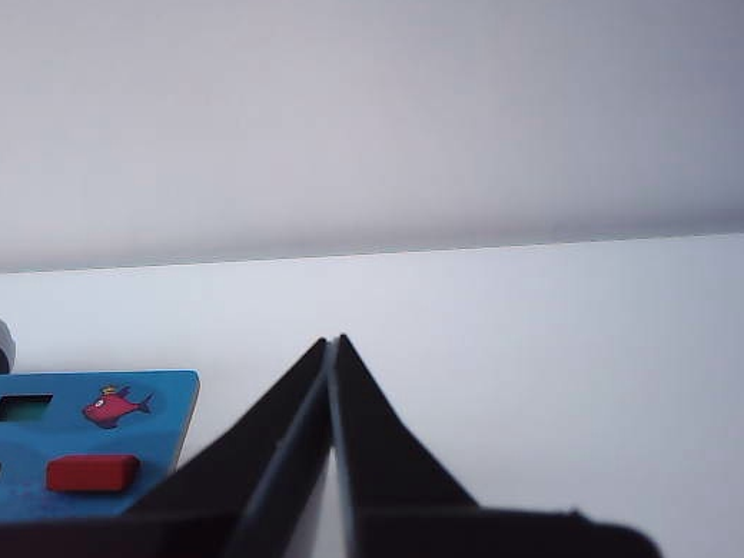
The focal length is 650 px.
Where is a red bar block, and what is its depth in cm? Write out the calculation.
Position in the image: (93, 472)
Edges: (46, 473), (136, 473)
Size in the image = 136 - 46 = 90 px
Real size ~ 3.5 cm
Depth = focal length * real size / size in the image = 650 * 3.5 / 90 = 25.3 cm
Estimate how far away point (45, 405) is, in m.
0.298
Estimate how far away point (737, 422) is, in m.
0.356
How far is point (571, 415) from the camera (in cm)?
37.1
